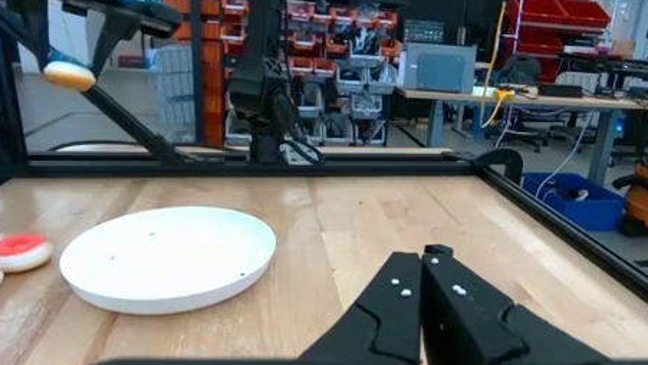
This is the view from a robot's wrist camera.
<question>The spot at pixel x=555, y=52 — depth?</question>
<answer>~293.2 cm</answer>
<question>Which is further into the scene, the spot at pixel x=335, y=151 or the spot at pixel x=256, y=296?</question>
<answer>the spot at pixel x=335, y=151</answer>
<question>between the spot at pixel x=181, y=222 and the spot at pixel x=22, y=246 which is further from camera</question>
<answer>the spot at pixel x=181, y=222</answer>
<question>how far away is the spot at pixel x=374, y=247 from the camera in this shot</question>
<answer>~52.1 cm</answer>
